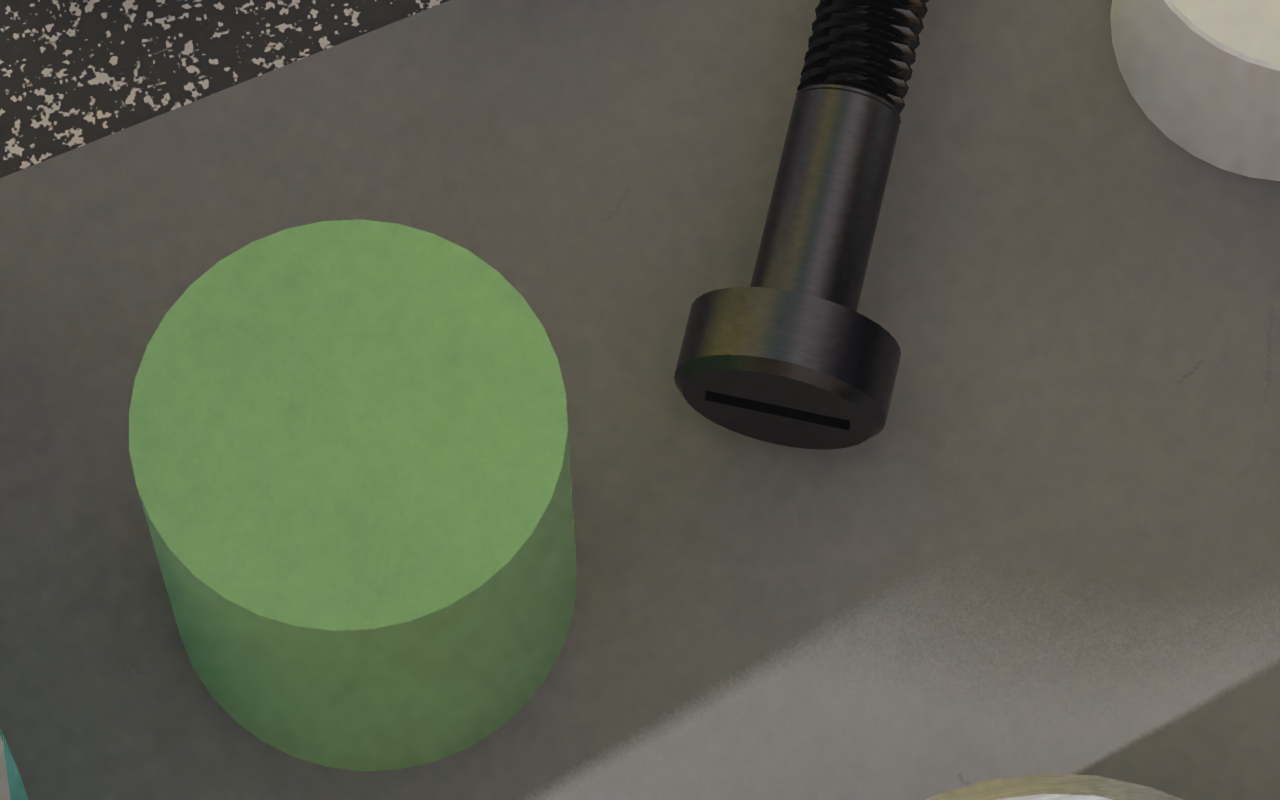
distance from the cylinder at (359, 491) to point (1070, 436) is roughly 0.12 m
The estimated depth of the cylinder at (359, 491) from the camera is 0.67 m.
Point (487, 571) and point (673, 606) are 0.07 m apart.
Along the camera's viewing axis, point (487, 571) is 0.67 m out.
The range from the camera to point (1278, 145) is 0.74 m.
